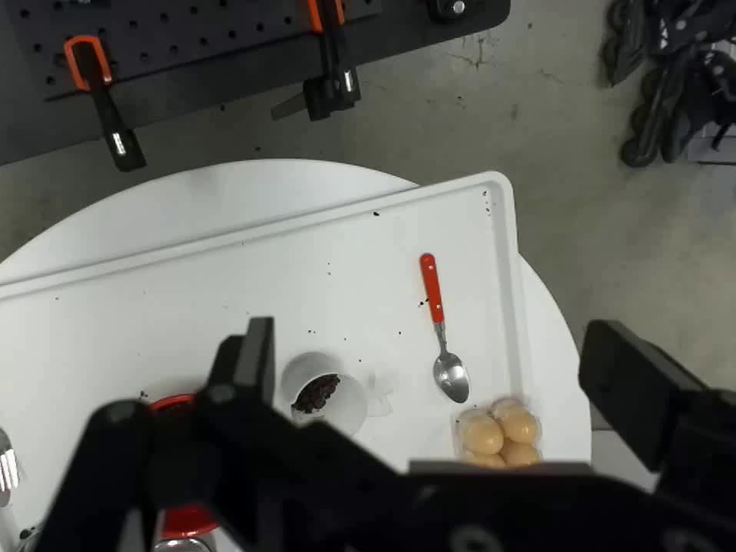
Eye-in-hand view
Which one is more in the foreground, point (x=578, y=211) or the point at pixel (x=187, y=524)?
the point at pixel (x=187, y=524)
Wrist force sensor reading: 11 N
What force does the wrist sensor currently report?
11 N
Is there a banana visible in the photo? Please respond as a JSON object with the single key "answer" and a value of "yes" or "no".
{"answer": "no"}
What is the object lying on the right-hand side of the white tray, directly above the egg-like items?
It is a metal spoon with a red handle.
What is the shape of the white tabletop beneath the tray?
Round, with a curved edge
